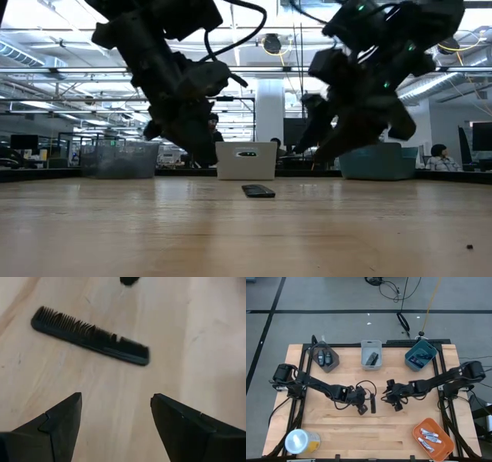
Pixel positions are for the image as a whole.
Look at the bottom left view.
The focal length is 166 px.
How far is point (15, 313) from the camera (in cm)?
16.4
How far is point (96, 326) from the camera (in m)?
0.18
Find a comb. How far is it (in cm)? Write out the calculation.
Pixel: (90, 335)
Edges: (33, 315), (149, 359)
Apparent size = sqrt((149 - 33)**2 + (359 - 315)**2) = 124 px
Actual size ~ 13.1 cm
Distance from the camera = focal length * actual size / apparent size = 166 * 13.1 / 124 = 17.5 cm
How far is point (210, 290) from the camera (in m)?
0.28
